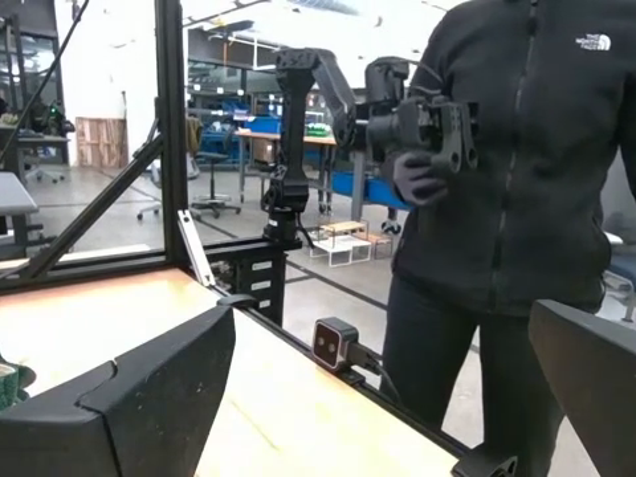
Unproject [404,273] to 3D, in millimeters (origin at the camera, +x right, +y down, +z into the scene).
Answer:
(134, 54, 656)

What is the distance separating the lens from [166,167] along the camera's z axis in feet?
2.438

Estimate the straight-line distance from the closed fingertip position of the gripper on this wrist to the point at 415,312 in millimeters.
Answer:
565

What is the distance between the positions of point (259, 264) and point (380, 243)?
3.088 m

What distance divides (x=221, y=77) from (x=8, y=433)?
506.2 cm

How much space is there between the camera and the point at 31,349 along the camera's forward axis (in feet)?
1.607

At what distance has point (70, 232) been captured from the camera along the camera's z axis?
68.4cm

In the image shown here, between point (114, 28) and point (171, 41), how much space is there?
14.167 ft

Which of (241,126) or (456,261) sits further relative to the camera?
(241,126)

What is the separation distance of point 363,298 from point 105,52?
11.714 ft

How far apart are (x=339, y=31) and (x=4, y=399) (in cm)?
505.6

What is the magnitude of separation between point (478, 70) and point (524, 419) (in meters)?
0.484

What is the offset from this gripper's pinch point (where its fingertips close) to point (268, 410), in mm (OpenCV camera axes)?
(-62, 142, 296)

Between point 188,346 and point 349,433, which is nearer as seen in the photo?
point 188,346

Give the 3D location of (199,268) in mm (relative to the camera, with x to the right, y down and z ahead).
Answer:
(-197, 50, 728)

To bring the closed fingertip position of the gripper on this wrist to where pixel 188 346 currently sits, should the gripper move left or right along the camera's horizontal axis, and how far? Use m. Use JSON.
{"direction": "left", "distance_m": 0.041}

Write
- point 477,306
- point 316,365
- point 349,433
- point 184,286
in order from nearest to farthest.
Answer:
point 349,433 → point 316,365 → point 477,306 → point 184,286

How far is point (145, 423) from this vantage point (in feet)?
0.228

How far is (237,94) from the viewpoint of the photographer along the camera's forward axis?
4752 millimetres

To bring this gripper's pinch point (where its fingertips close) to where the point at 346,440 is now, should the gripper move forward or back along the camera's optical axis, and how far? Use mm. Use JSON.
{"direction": "forward", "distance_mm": 258}

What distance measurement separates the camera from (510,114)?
20.38 inches

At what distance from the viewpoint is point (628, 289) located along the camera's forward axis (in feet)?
5.094

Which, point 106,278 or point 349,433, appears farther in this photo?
point 106,278

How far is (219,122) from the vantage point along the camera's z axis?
473.4 cm

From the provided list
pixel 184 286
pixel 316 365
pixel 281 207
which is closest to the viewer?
pixel 316 365

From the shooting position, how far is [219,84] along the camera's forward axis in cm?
470.0

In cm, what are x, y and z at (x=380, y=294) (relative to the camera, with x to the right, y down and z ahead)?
(44.8, 39.9, 301.2)
